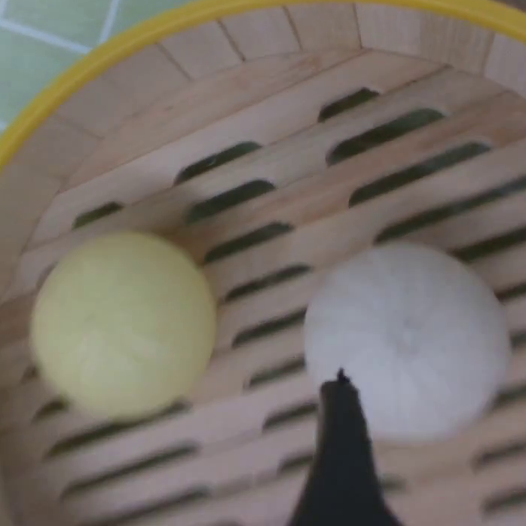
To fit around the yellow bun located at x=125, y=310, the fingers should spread 52 millimeters.
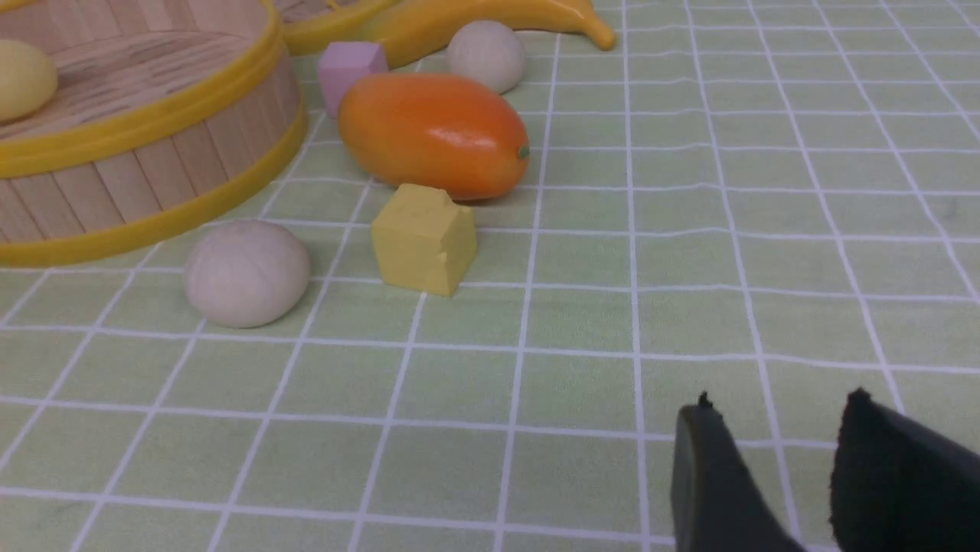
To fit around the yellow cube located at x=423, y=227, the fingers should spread 51 millimeters.
